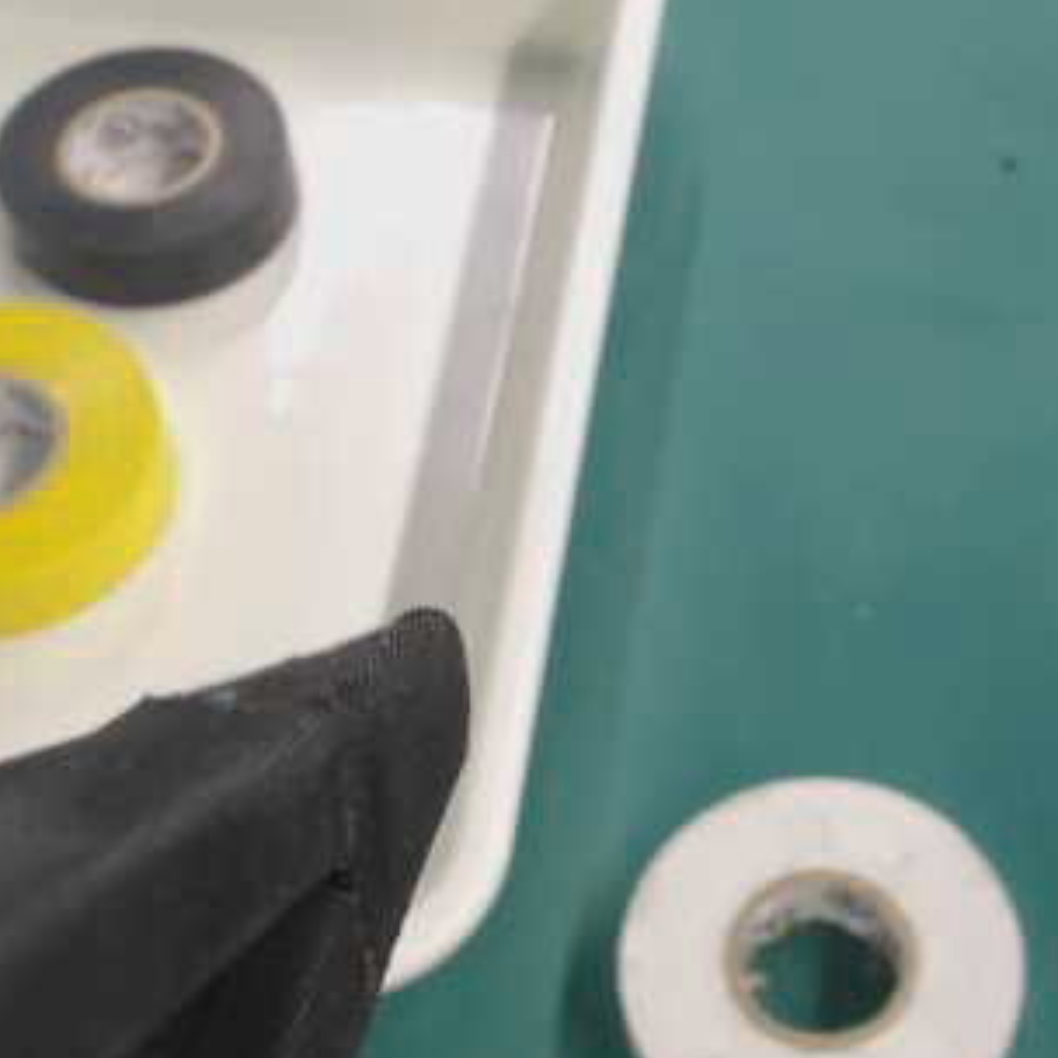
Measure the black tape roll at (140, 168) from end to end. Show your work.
Actual size: about 6.3 cm
Endpoints: (5, 204), (285, 148)
Apparent size = sqrt((285 - 5)^2 + (204 - 148)^2) = 286 px
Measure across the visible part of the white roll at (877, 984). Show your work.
Actual size: about 7.5 cm
Endpoints: (621, 984), (1024, 984)
Apparent size = 1024 - 621 = 403 px
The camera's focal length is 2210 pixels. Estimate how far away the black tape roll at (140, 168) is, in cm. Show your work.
Depth = focal length * actual size / apparent size = 2210 * 6.3 / 286 = 48.7 cm
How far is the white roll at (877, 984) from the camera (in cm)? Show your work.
Depth = focal length * actual size / apparent size = 2210 * 7.5 / 403 = 41.1 cm
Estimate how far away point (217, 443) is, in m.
0.49
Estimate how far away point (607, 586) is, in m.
0.48
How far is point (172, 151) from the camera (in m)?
0.51
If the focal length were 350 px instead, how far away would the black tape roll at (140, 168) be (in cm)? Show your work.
Depth = focal length * actual size / apparent size = 350 * 6.3 / 286 = 7.7 cm
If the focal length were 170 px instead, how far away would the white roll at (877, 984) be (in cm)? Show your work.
Depth = focal length * actual size / apparent size = 170 * 7.5 / 403 = 3.2 cm
